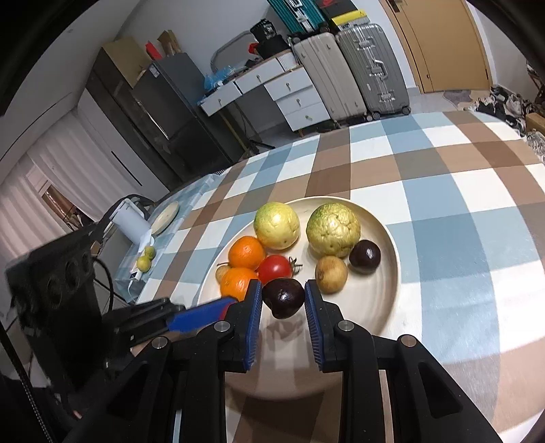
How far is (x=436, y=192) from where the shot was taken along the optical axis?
6.87 inches

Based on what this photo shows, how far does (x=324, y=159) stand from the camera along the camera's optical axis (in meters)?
0.324

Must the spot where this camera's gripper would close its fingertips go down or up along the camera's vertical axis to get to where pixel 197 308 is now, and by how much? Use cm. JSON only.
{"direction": "down", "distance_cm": 1.9}

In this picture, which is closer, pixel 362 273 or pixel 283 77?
pixel 362 273

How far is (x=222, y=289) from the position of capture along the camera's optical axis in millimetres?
188

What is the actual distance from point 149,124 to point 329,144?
2511mm

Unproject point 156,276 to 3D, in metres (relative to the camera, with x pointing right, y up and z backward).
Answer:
(-0.254, -0.082, -0.364)

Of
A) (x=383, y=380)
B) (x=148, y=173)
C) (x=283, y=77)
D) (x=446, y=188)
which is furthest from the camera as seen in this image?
(x=148, y=173)

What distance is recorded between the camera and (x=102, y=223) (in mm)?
1411

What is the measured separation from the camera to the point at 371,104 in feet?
4.015

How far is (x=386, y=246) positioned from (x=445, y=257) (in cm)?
5.6

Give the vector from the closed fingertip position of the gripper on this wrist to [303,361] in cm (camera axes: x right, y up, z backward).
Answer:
(1.5, -5.9, -0.9)

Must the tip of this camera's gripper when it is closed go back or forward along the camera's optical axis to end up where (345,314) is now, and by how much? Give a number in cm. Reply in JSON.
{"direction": "forward", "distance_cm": 1.9}

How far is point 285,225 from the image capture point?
20.2 cm

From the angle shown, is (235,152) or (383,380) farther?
(235,152)

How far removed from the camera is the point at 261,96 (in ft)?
5.863

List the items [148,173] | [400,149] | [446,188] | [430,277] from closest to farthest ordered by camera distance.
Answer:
[430,277] < [446,188] < [400,149] < [148,173]

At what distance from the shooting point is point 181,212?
81.1 centimetres

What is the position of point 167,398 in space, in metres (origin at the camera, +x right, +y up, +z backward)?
(-0.037, -0.053, -0.045)

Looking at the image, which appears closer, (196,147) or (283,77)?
(283,77)

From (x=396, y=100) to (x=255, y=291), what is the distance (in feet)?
5.458

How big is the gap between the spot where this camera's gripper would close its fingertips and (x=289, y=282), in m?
0.012

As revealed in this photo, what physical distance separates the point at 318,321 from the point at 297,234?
13.7 cm

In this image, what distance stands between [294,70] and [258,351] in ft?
5.487

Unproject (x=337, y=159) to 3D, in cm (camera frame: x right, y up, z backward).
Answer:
(8.7, 11.9, -30.4)

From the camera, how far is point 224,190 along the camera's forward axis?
451 millimetres

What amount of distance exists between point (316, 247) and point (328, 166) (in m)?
0.184
